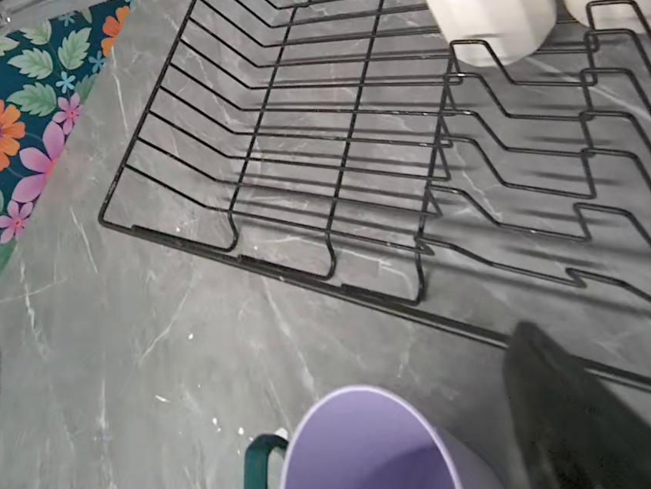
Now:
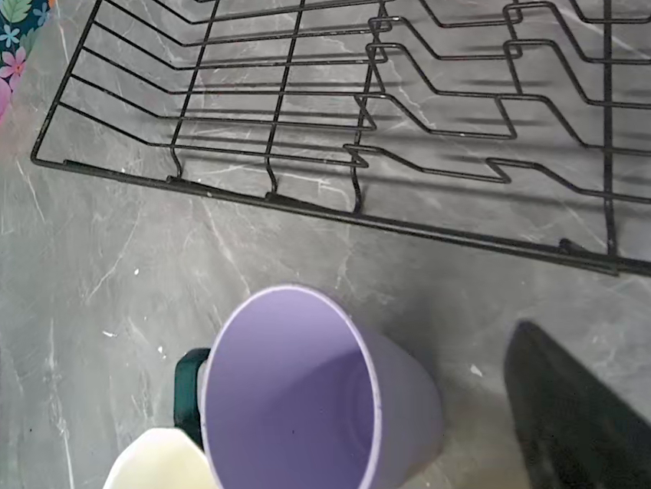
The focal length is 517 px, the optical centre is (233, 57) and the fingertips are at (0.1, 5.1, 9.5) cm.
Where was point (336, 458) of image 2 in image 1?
out of view
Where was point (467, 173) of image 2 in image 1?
[537, 272]
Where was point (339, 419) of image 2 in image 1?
out of view
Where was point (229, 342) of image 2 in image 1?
[309, 439]
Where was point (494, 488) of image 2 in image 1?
out of view
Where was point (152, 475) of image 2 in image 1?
out of view
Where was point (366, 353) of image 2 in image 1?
[448, 460]
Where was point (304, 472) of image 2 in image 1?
out of view
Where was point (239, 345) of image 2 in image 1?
[319, 443]
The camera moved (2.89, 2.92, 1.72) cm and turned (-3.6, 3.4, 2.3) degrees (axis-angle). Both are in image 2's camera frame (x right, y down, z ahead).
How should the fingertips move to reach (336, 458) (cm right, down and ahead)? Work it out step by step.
Match in image 1: out of view, so can't triangulate
Estimated depth ~ 28.0 cm
Right of the camera ~ 5.5 cm
Down from the camera ~ 20.3 cm
From the fingertips = (right, down, depth) - fingertips = (5.5, 20.3, 28.0) - (0.1, 5.1, 9.5) = (5.4, 15.2, 18.5) cm
Would the fingertips close on that exact spot? no
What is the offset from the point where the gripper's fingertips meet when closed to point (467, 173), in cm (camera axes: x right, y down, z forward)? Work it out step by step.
Match in image 1: (537, 272)
Lens distortion: small, but non-square pixels can throw off triangulation
Estimated depth ~ 31.7 cm
Right of the camera ~ 14.3 cm
Down from the camera ~ 6.6 cm
From the fingertips = (right, down, depth) - fingertips = (14.3, 6.6, 31.7) - (0.1, 5.1, 9.5) = (14.2, 1.5, 22.2) cm
Would the fingertips close on that exact spot? no
